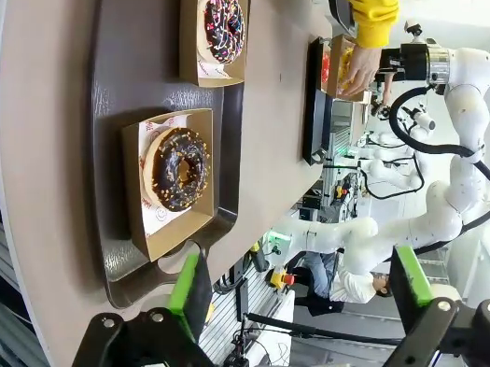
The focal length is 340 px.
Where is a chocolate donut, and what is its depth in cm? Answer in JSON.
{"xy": [172, 189], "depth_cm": 33.0}
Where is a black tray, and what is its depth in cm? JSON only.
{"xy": [134, 86], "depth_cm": 31.0}
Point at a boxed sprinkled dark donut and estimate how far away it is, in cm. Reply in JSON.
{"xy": [214, 7], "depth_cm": 36.9}
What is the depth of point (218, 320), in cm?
85.5
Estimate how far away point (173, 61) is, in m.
0.363
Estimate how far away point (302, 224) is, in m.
1.216
